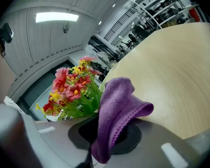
**The surface at column 60, row 52 is how far from the camera?**
Roughly 1.85 meters.

**Who's farther from the camera here, the surface at column 86, row 41 or the surface at column 64, row 49?**
The surface at column 86, row 41.

**Need to know the nearer one: the surface at column 74, row 63 or the surface at column 107, row 58.**
The surface at column 74, row 63.

**does the surface at column 100, row 61 sit further than 4 meters away from the lens
Yes or no?**
No.

**The surface at column 86, row 41 from the surface at column 60, row 52, distance?**
Roughly 1.56 meters.

**How far back from the lens is the surface at column 63, row 54?**
Roughly 1.96 meters.

**Determine the distance from the surface at column 107, row 58 to the surface at column 100, row 61.**
Roughly 0.94 meters.

